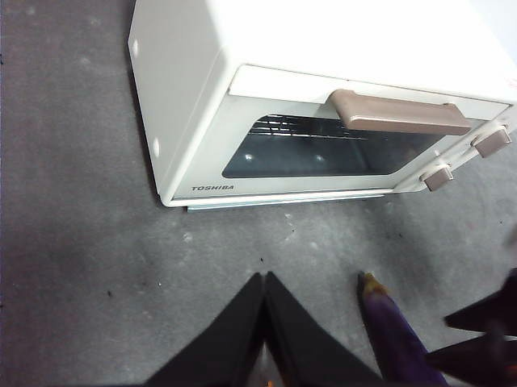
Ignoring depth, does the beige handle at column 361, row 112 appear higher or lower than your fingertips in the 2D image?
Higher

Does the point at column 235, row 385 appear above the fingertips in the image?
No

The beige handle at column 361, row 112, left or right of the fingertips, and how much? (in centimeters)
Right: 6 cm

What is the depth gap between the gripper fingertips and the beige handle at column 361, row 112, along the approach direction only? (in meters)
About 0.14 m

